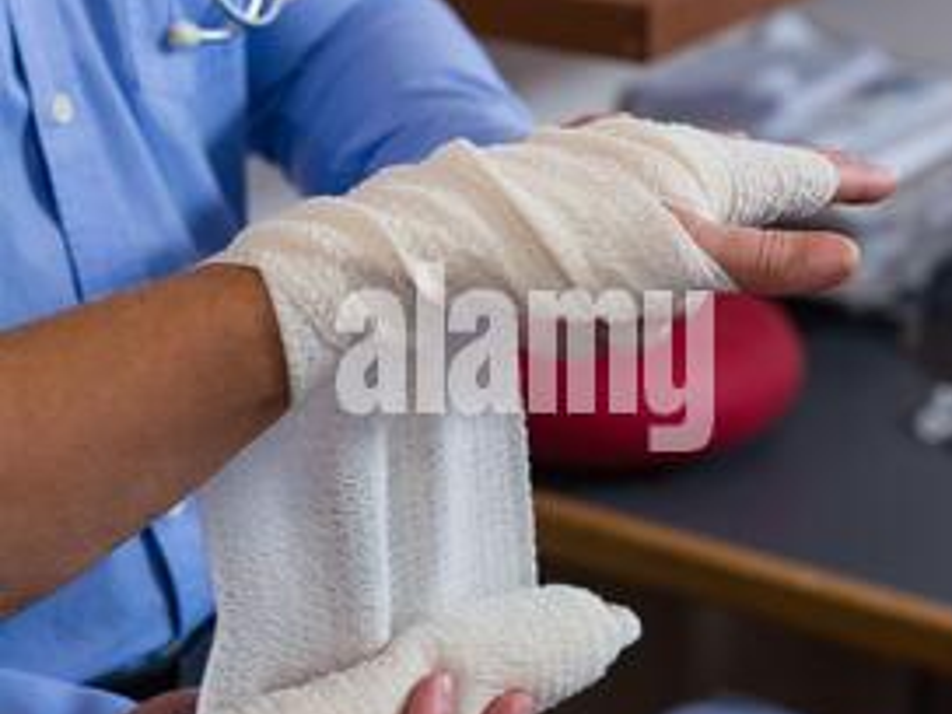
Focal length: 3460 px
Question: From the camera, how far is the white cloth?
Answer: 127 cm.

Question: The surface at (x=166, y=589) vs the red cushion, which is nearer the lens?
Answer: The surface at (x=166, y=589).

Question: Which is nearer to us in this shot, the surface at (x=831, y=12) or the surface at (x=82, y=96)?
Answer: The surface at (x=82, y=96).

Question: does the camera sit more than 49 cm from the surface at (x=239, y=376)
Answer: Yes.

